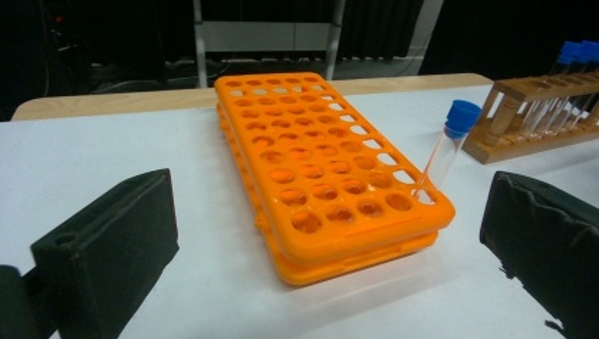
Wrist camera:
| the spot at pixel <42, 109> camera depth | 0.371 meters |
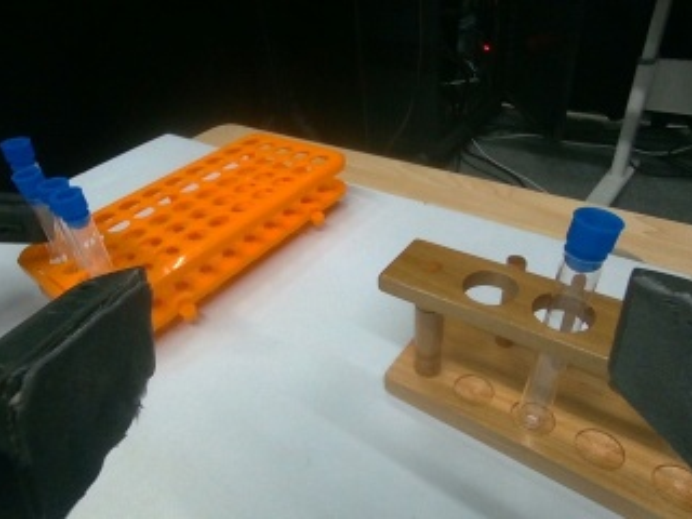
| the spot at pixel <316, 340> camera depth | 0.302 meters |
